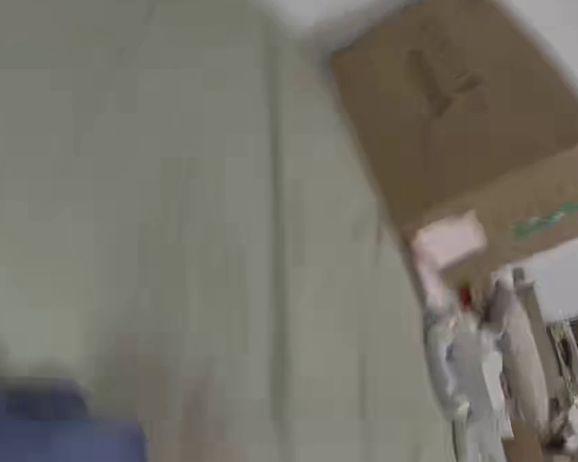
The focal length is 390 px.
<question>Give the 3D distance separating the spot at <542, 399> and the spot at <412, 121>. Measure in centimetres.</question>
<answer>about 98.8 cm</answer>
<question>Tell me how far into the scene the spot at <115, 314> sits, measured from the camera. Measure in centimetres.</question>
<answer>about 21.8 cm</answer>
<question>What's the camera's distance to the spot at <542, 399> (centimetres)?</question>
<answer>about 105.3 cm</answer>
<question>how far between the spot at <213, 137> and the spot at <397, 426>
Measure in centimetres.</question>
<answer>about 40.7 cm</answer>
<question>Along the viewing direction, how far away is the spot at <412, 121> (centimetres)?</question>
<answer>about 86.2 cm</answer>
